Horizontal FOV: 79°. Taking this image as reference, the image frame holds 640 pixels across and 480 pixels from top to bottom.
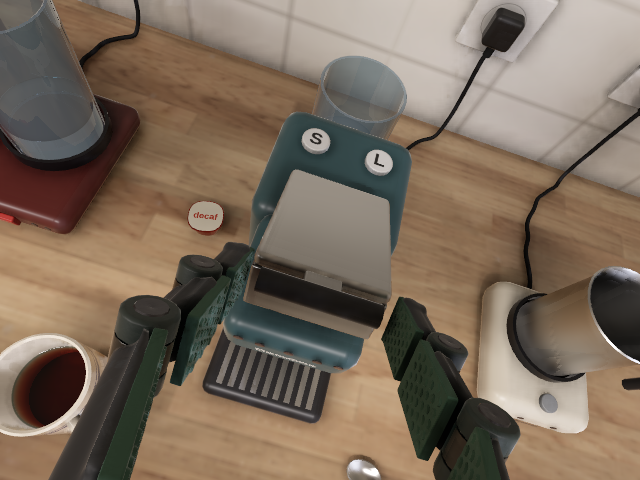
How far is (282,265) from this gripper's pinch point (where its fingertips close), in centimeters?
3.4

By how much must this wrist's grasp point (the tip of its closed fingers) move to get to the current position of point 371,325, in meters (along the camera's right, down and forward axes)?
(0.024, 0.008, 0.013)

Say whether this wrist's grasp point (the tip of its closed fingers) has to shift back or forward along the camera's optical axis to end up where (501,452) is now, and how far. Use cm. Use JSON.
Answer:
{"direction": "back", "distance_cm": 6.9}

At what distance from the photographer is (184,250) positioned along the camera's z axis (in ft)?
1.555

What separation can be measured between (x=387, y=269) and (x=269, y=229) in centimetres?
6.6

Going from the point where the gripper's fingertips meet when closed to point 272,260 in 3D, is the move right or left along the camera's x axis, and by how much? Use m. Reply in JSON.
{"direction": "left", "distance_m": 0.023}

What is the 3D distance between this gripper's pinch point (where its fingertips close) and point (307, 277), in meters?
0.024

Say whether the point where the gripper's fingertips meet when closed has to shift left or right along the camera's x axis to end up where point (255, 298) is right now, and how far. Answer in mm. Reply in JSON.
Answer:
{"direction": "left", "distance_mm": 33}

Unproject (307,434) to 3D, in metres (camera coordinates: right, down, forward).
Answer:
(-0.013, 0.207, 0.416)

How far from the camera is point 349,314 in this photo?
17.8cm

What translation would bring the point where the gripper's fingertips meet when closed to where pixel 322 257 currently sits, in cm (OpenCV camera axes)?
(0.2, -2.2, 3.3)

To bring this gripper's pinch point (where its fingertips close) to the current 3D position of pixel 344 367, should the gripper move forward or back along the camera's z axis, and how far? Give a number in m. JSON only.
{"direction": "forward", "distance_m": 0.098}

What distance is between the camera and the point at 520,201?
613 mm

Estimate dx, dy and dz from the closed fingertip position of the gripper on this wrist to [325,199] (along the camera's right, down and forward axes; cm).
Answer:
(0.4, -5.7, 7.9)

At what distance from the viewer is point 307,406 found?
1.326 feet

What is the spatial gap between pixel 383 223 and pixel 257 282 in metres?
0.101

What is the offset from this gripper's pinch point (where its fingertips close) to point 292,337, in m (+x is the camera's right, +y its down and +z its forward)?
(-0.018, 0.033, 0.090)

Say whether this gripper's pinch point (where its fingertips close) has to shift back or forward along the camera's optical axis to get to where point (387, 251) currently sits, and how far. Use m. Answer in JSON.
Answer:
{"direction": "forward", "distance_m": 0.054}

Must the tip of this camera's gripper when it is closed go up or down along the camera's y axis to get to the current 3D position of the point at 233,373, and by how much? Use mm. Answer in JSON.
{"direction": "down", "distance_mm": 107}

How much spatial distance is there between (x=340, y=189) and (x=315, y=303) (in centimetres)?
10.7
